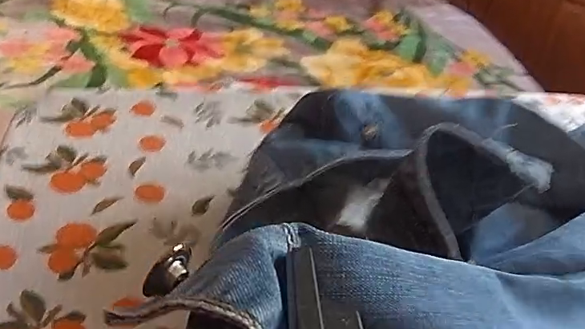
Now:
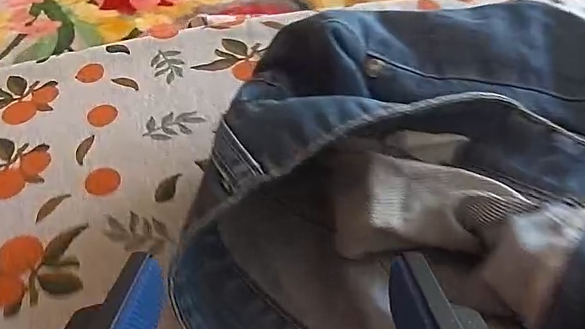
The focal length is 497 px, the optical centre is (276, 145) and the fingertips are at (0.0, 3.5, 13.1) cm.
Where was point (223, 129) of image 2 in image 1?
[249, 168]
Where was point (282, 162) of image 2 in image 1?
[295, 181]
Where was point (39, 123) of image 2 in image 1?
[98, 140]
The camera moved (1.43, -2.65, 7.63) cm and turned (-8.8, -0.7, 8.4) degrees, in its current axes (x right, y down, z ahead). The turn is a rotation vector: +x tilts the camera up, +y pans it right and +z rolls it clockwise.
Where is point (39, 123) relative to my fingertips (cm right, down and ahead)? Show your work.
In image 1: (98, 140)
Lens distortion: too large to triangulate
Estimated depth ≈ 29.0 cm
Right of the camera ≈ -15.0 cm
Down from the camera ≈ -1.4 cm
From the fingertips = (right, down, depth) - fingertips = (-15.0, -1.4, 29.0) - (0.0, 3.5, 13.1) = (-15.0, -4.9, 15.9) cm
If I closed now, would that point be between the fingertips? no
